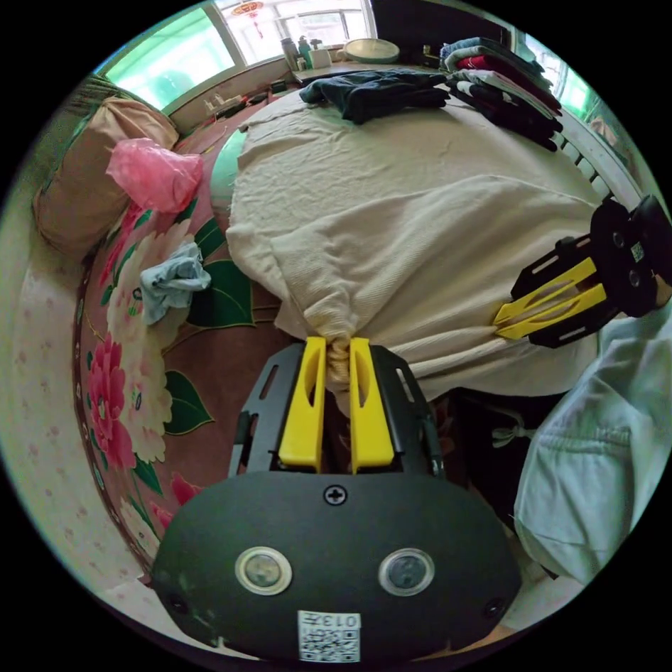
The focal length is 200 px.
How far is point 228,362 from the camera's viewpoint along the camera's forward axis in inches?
12.60

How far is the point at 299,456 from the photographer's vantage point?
60 millimetres

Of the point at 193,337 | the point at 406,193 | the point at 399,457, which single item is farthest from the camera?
the point at 193,337

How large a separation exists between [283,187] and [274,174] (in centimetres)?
5.6

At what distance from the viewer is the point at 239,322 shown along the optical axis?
333mm

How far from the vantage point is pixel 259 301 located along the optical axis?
1.105 feet

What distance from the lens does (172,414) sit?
0.311 m

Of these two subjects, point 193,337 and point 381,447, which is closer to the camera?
point 381,447

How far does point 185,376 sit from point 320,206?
39.0 centimetres

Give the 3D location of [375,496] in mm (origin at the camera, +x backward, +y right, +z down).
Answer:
(-44, 11, 44)

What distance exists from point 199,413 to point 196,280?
0.820 feet

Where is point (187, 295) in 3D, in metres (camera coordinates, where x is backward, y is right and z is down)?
(-0.336, -0.301, -0.084)

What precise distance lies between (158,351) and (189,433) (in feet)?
0.642

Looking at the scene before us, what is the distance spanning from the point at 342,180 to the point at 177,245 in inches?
18.48

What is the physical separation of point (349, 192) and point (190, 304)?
0.373 meters

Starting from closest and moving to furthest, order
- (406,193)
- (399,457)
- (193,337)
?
1. (399,457)
2. (406,193)
3. (193,337)

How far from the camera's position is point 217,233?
395mm

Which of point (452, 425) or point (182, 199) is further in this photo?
point (182, 199)

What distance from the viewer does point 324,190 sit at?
0.860 ft

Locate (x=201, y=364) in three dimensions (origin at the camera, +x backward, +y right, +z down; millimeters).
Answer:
(-326, -254, 52)

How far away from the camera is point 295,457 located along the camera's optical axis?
0.060m

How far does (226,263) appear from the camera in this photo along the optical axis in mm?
367
